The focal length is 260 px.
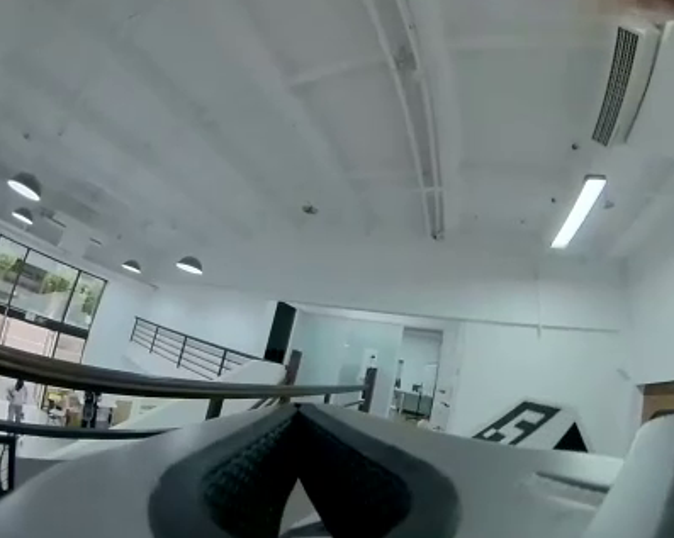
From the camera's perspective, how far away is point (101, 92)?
2062 mm

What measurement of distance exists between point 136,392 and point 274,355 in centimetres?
420.1

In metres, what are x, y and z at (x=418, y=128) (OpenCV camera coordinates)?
(0.825, -1.376, 2.355)

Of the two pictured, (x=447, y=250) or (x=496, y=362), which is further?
(x=447, y=250)

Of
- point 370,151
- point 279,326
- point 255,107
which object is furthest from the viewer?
point 279,326

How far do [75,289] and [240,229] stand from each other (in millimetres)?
4364

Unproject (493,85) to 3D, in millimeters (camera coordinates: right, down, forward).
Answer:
(1389, -1569, 1838)

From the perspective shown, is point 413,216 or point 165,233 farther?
point 165,233

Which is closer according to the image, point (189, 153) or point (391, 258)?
point (189, 153)

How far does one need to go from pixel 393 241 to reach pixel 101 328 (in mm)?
6818

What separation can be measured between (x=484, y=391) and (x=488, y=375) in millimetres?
211

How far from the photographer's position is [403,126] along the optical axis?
254.3 centimetres

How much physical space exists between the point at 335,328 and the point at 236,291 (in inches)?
85.29

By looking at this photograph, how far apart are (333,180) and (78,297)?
6.350 meters

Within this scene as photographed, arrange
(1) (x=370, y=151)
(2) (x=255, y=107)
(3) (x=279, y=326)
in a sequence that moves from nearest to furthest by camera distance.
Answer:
(2) (x=255, y=107), (1) (x=370, y=151), (3) (x=279, y=326)

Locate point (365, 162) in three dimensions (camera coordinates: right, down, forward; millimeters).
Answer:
(381, -1340, 3129)

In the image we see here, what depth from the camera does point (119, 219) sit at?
182.72 inches

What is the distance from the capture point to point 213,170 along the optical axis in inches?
138.48

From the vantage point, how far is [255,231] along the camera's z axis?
16.944ft

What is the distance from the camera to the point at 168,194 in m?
3.928

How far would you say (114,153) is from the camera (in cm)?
301.1

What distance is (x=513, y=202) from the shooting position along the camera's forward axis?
3046 mm

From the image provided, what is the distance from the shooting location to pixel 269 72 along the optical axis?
2135 mm
